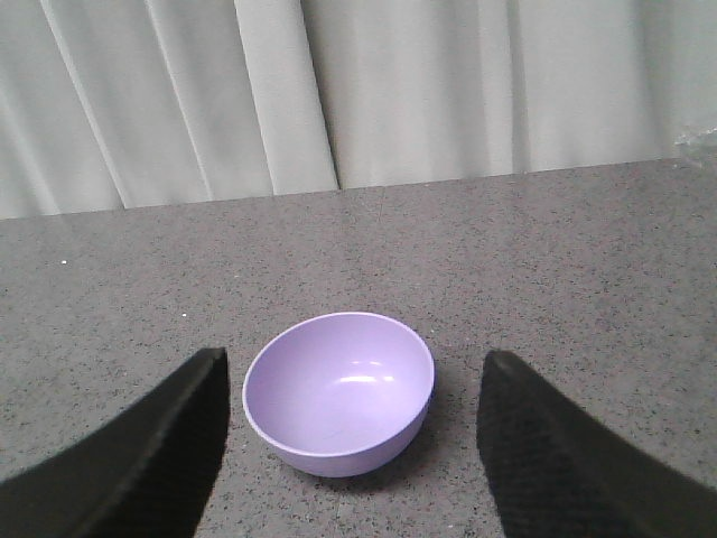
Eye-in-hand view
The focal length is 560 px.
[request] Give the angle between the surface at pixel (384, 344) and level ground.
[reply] Approximately 70°
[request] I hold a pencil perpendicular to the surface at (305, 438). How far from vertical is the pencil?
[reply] Approximately 22°
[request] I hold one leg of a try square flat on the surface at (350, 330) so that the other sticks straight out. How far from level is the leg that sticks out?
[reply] Approximately 21°
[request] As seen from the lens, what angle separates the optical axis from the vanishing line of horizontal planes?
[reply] Approximately 33°
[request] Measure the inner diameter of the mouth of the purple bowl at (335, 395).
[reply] Approximately 12.5 cm
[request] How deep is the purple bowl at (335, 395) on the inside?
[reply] Approximately 4.9 cm
